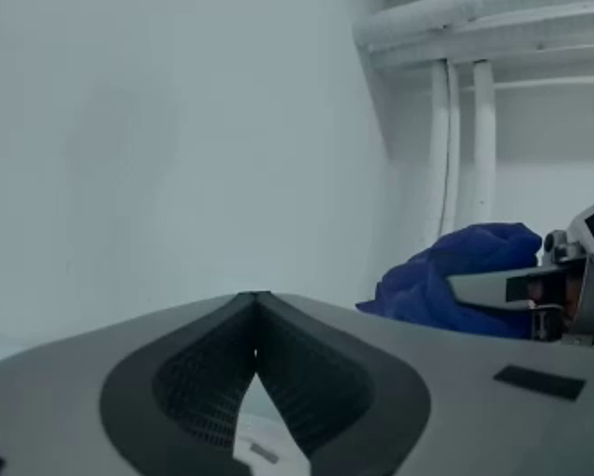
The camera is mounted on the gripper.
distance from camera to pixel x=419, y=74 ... 1268 mm.
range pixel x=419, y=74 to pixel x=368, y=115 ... 451 mm.
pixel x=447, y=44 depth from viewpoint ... 941 mm.
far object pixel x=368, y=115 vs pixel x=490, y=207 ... Pixel x=368, y=115.
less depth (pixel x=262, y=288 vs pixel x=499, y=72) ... Pixel x=262, y=288.
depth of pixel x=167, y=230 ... 568 mm.
